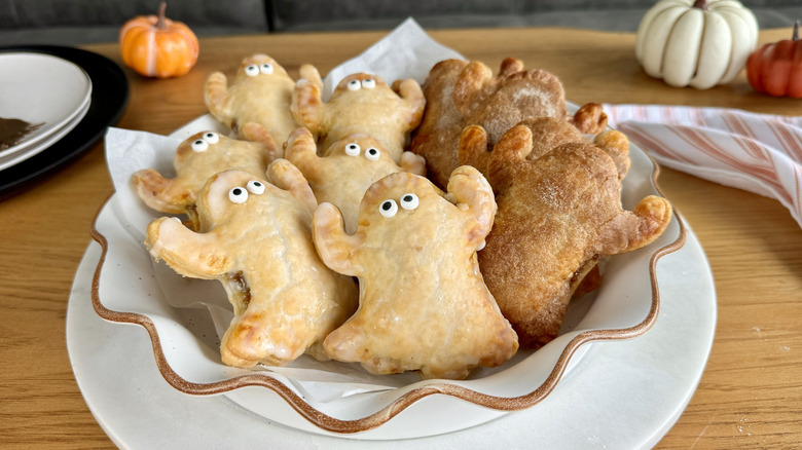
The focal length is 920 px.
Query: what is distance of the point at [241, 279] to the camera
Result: 19.4 inches
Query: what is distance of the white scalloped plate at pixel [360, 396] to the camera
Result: 18.2 inches
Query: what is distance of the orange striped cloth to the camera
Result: 26.5 inches
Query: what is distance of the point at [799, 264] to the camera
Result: 23.7 inches
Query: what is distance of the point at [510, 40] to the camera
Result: 36.1 inches
